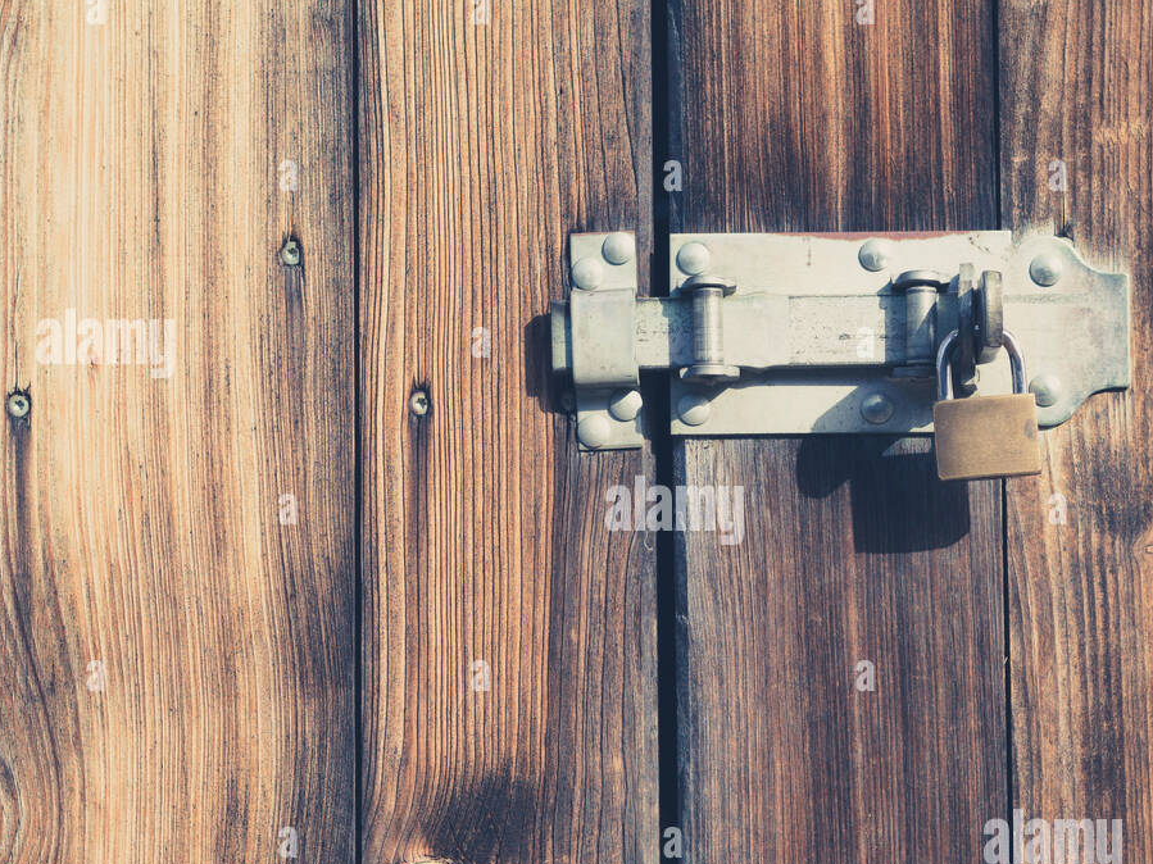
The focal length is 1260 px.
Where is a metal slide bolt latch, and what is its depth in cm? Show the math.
Pixel: (830, 332)
Endpoints: (555, 341), (1130, 317)
Apparent size = sqrt((1130 - 555)^2 + (341 - 317)^2) = 576 px
Real size ≈ 21.9 cm
Distance = focal length * real size / apparent size = 1260 * 21.9 / 576 = 47.9 cm
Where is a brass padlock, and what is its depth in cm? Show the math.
Pixel: (984, 423)
Endpoints: (956, 328), (1001, 474)
Apparent size = sqrt((1001 - 956)^2 + (474 - 328)^2) = 153 px
Real size ≈ 5.4 cm
Distance = focal length * real size / apparent size = 1260 * 5.4 / 153 = 44.5 cm
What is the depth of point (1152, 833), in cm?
49.1
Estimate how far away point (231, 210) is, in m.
0.488
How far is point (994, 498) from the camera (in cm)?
49.3
